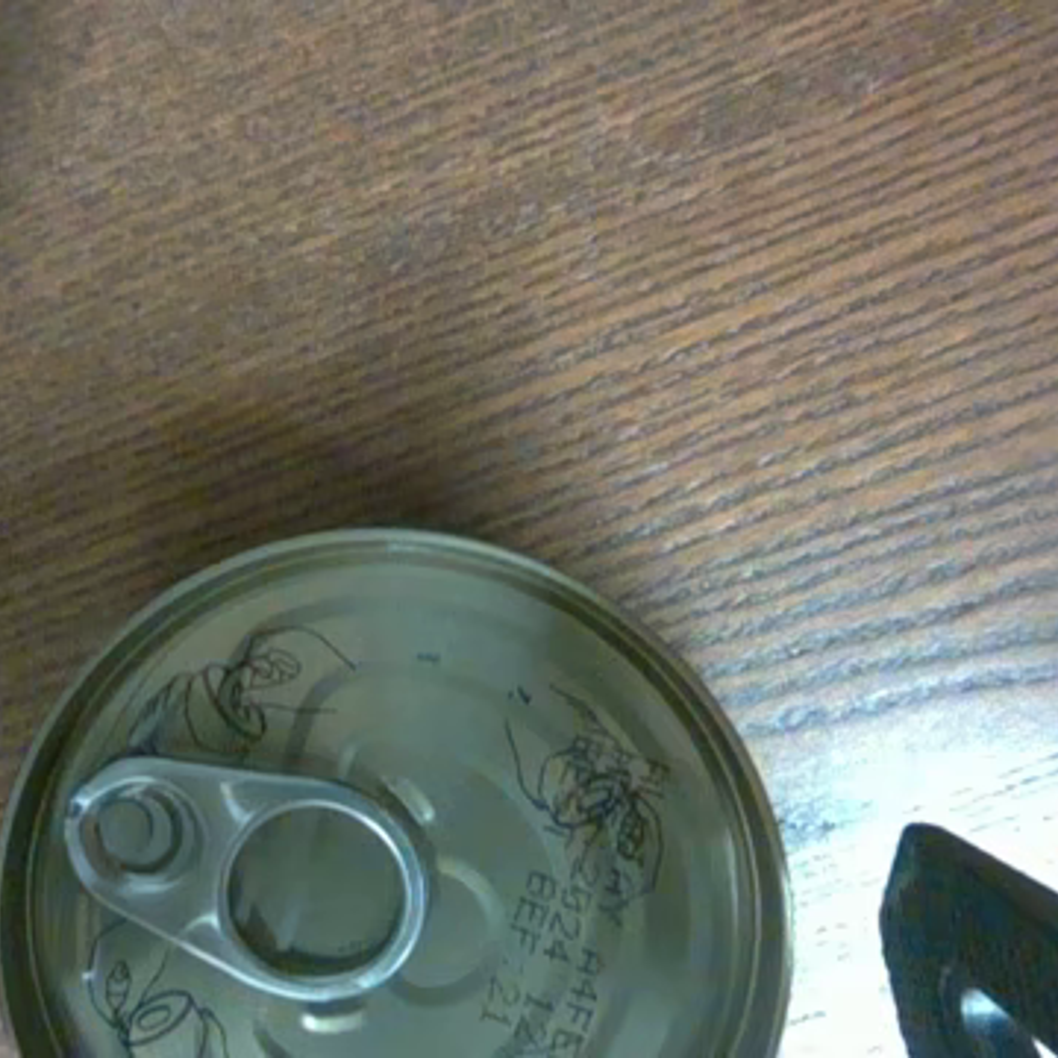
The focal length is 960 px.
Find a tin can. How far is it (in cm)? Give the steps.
Position in the image: (392, 836)
Opposite edges: (13, 793), (765, 793)
Size in pixels = 765 - 13 = 752 px
Actual size: about 7.4 cm
Depth = focal length * actual size / size in pixels = 960 * 7.4 / 752 = 9.4 cm
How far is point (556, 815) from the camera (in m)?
0.09
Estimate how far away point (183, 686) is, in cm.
9.5
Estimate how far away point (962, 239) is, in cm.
12.3
